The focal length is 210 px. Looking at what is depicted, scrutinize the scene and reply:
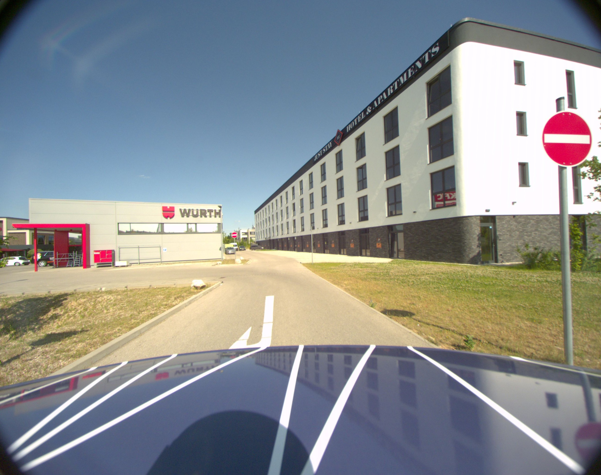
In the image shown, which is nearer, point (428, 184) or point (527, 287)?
point (527, 287)

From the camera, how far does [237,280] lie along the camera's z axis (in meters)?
11.4

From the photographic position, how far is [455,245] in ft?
42.7

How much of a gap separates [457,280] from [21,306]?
55.0ft

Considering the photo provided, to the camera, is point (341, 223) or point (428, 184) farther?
point (341, 223)

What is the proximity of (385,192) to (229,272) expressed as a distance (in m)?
14.4

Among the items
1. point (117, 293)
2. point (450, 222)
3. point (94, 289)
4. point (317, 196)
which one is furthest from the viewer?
point (317, 196)

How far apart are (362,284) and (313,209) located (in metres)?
24.9

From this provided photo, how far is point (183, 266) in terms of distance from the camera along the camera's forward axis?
19840 mm

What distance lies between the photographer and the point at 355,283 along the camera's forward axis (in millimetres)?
8552

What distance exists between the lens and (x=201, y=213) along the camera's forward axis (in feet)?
80.2

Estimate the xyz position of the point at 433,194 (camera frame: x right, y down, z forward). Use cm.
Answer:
(906, -310, 1446)

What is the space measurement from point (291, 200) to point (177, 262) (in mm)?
24030

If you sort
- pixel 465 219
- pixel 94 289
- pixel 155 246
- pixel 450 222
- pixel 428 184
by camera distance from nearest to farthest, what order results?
pixel 94 289, pixel 465 219, pixel 450 222, pixel 428 184, pixel 155 246

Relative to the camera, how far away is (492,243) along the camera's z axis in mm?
12713

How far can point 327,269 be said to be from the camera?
1328 centimetres

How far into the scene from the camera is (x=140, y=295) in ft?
28.2

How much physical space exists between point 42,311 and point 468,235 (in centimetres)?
2029

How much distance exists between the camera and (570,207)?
538 inches

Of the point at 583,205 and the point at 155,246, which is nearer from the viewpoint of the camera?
the point at 583,205

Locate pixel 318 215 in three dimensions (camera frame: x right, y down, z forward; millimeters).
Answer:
(2496, -3555, 30642)

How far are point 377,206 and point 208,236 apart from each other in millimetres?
18873

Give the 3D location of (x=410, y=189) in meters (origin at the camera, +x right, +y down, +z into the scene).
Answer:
(8.22, -3.82, 16.00)
